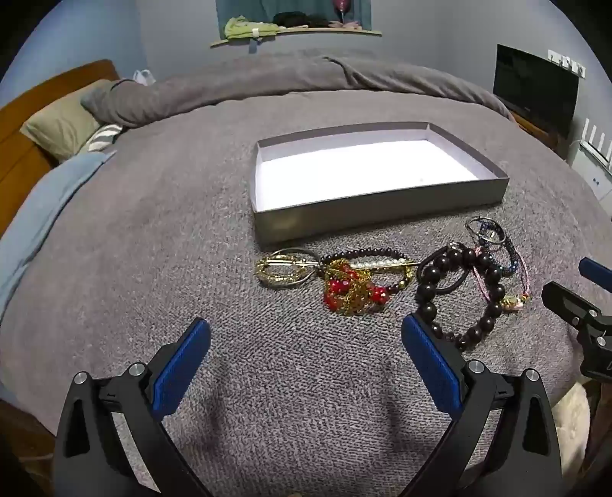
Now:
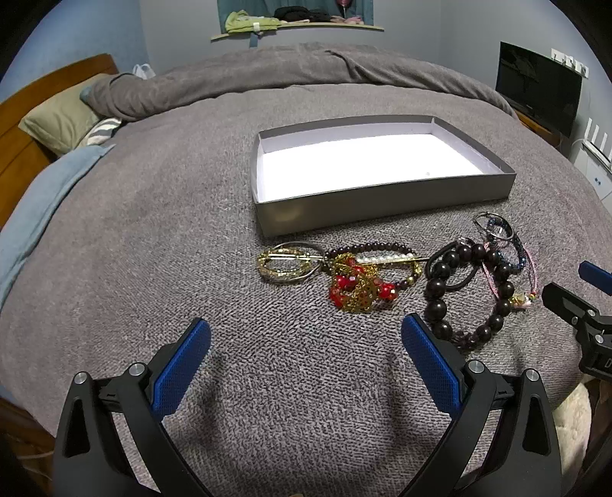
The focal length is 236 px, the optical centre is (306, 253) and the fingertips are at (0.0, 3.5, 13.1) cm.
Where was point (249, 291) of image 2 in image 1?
[248, 295]
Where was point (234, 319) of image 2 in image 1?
[234, 321]
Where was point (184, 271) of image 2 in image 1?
[187, 276]
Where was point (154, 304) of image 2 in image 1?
[158, 308]
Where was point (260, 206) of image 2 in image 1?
[259, 214]
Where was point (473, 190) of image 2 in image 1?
[466, 195]
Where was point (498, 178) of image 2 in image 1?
[491, 183]
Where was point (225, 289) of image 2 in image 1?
[225, 294]
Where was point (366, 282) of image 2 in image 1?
[358, 286]
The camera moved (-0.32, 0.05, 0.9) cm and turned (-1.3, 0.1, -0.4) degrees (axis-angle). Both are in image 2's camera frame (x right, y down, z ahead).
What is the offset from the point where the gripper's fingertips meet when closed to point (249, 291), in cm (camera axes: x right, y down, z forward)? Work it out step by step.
Same point in image 1: (248, 295)
Lens distortion: small
Without the rotation = (248, 295) rotated by (1.3, -0.1, 0.4) degrees = (248, 289)
Parallax in y = 289 − 291 = -2 px, too small to triangulate
Estimated depth ≈ 15.8 cm
Right of the camera = (x − centre x) × depth / focal length = (249 − 306) × 15.8 / 236 = -3.8 cm
Down from the camera = (y − centre y) × depth / focal length = (291 − 253) × 15.8 / 236 = 2.5 cm
From the fingertips = (right, down, depth) − fingertips = (-3.8, 2.5, 15.8) − (0.0, 3.5, 13.1) = (-3.8, -1.0, 2.7) cm
Between the fingers? no
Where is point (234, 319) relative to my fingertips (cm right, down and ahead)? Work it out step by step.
Same point in image 1: (234, 321)
Lens distortion: small
Without the rotation = (234, 321) rotated by (1.3, -0.1, 0.4) degrees = (234, 315)
Parallax in y = 315 − 319 = -4 px, too small to triangulate
Estimated depth ≈ 14.2 cm
Right of the camera ≈ -4.6 cm
Down from the camera ≈ 4.2 cm
From the fingertips = (right, down, depth) − fingertips = (-4.6, 4.2, 14.2) − (0.0, 3.5, 13.1) = (-4.6, 0.7, 1.1) cm
Between the fingers? maybe
